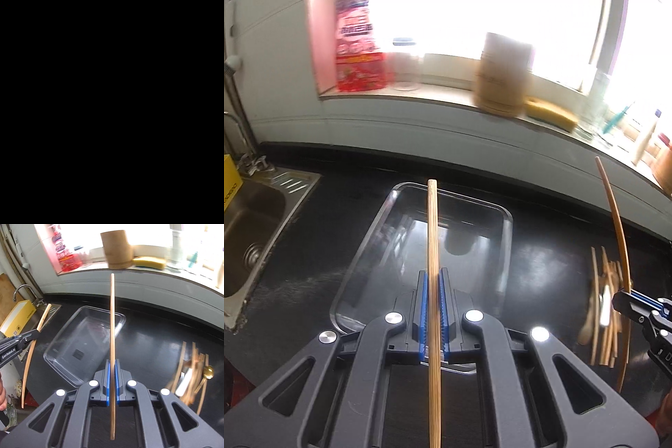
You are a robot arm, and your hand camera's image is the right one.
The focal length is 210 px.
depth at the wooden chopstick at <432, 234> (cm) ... 13.5
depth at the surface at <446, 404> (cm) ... 21.1
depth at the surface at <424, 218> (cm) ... 38.6
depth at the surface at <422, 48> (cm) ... 29.0
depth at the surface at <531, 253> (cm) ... 37.3
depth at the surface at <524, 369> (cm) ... 6.3
